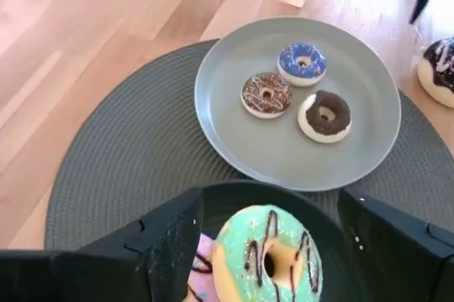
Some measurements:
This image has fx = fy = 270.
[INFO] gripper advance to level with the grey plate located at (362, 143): 6 in.
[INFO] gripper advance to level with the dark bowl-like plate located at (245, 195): 4 in.
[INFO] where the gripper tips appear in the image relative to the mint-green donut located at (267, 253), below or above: Above.
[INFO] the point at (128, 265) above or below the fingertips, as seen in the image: Below.
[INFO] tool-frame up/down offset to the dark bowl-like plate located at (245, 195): 2 in down.
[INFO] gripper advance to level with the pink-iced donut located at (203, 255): 2 in.
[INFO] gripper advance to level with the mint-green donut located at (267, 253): 2 in.
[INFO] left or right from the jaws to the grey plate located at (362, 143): Right.
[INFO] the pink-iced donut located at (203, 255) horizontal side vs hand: Left.
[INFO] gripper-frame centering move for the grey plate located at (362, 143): 4 in right and 1 in down.
